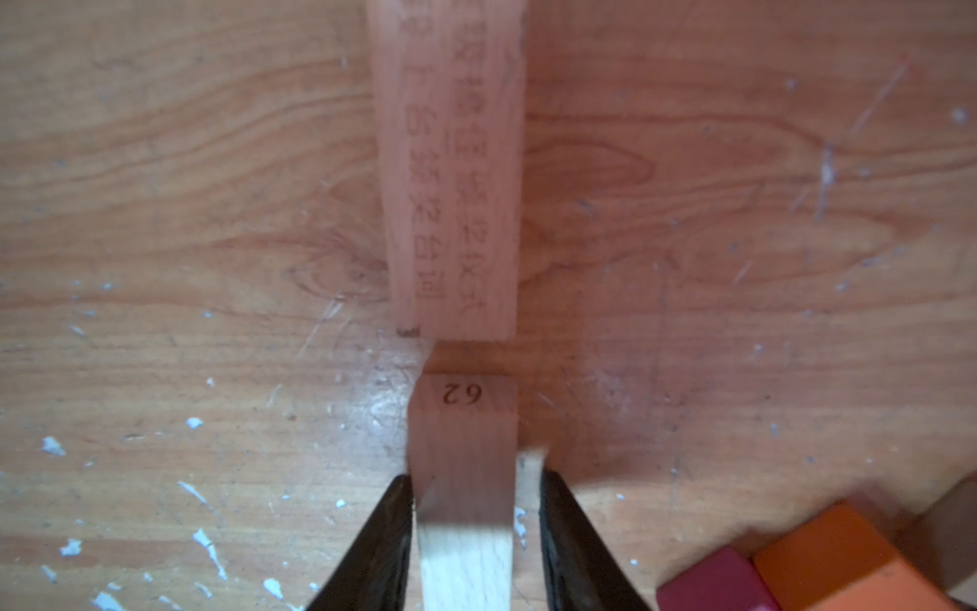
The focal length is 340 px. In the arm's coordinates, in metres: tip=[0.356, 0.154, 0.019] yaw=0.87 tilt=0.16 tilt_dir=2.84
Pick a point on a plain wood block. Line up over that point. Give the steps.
Plain wood block: at (463, 427)
Where the gripper would land: (481, 493)
Offset right in the image ≈ -0.003 m
Offset up in the image ≈ 0.029 m
Image right, in the arm's axes = (cos(yaw), sin(yaw)) = (cos(0.87), sin(0.87)) = (0.645, 0.764)
Image up, in the arm's axes = (-sin(yaw), cos(yaw)) = (-0.764, 0.645)
Move = offset right × image right + offset up × image up = -0.003 × (0.645, 0.764) + 0.029 × (-0.764, 0.645) = (-0.024, 0.016) m
New position = tip + move = (0.356, 0.154) + (-0.024, 0.016) = (0.332, 0.170) m
Distance to move = √((-0.024)² + 0.016²) = 0.029 m
Lined up already (within 0.02 m)? 0.029 ≥ 0.02, so no
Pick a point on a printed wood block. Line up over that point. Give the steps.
Printed wood block: at (449, 159)
Where the gripper would land: (481, 493)
Offset right in the image ≈ -0.005 m
Offset up in the image ≈ 0.081 m
Image right, in the arm's axes = (cos(yaw), sin(yaw)) = (cos(0.87), sin(0.87)) = (0.645, 0.764)
Image up, in the arm's axes = (-sin(yaw), cos(yaw)) = (-0.764, 0.645)
Move = offset right × image right + offset up × image up = -0.005 × (0.645, 0.764) + 0.081 × (-0.764, 0.645) = (-0.065, 0.048) m
New position = tip + move = (0.356, 0.154) + (-0.065, 0.048) = (0.291, 0.202) m
Distance to move = √((-0.065)² + 0.048²) = 0.081 m
Lined up already (within 0.02 m)? 0.081 ≥ 0.02, so no
